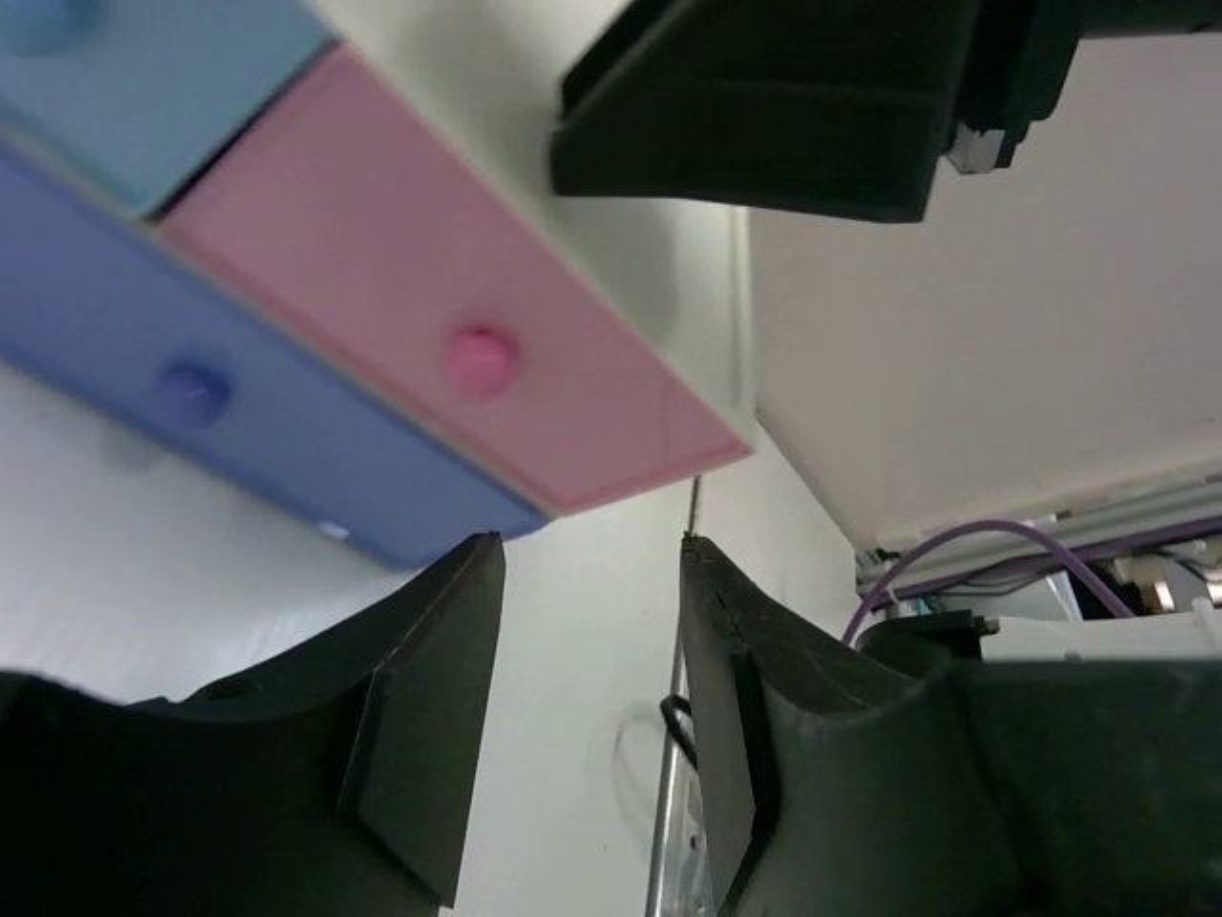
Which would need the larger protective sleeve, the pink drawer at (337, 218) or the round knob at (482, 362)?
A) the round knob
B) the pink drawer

B) the pink drawer

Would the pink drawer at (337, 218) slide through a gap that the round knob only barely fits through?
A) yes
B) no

B) no

